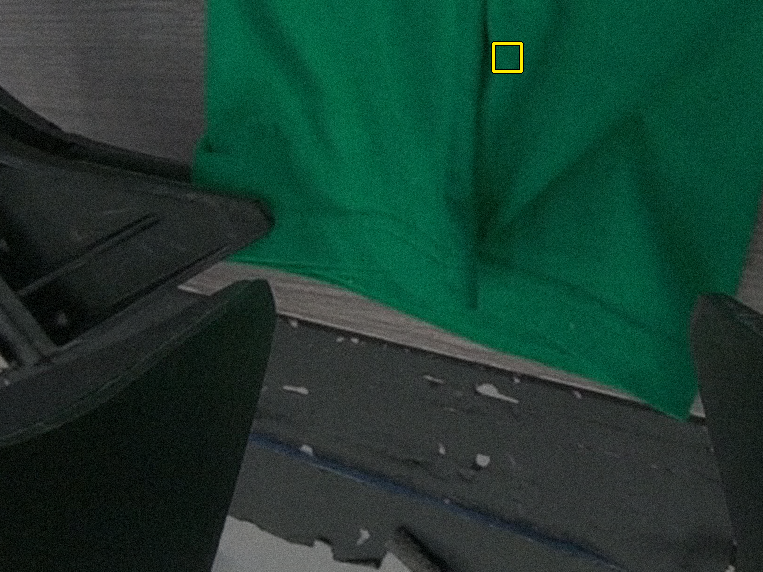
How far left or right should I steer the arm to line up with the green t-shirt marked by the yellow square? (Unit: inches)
0.3 right
